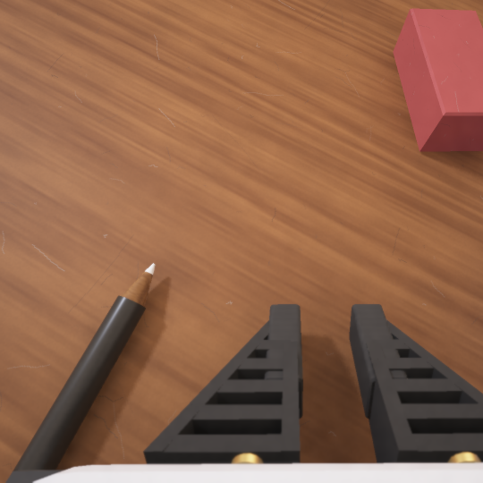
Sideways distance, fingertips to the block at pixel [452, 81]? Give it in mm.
right: 48 mm

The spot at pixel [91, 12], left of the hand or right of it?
left

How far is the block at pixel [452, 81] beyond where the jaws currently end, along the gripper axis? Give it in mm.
58 mm

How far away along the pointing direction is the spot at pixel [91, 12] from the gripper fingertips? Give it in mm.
102 mm

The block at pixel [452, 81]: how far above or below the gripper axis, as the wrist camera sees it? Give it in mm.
up: 62 mm

